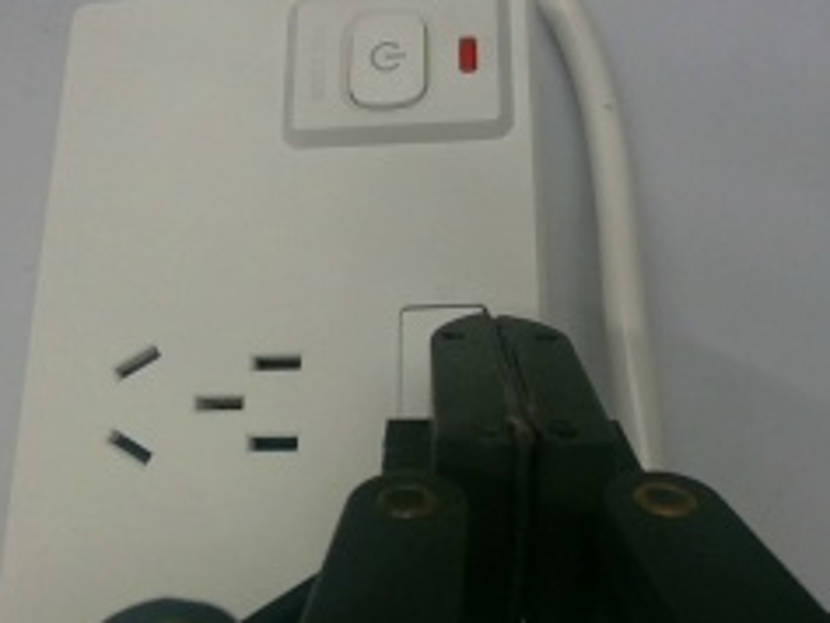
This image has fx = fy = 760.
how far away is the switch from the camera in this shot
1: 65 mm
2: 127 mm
2

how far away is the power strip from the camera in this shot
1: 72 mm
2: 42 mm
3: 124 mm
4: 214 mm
3

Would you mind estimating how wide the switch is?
13 mm

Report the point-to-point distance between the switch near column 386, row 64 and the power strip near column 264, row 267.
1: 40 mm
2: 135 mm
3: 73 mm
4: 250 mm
1

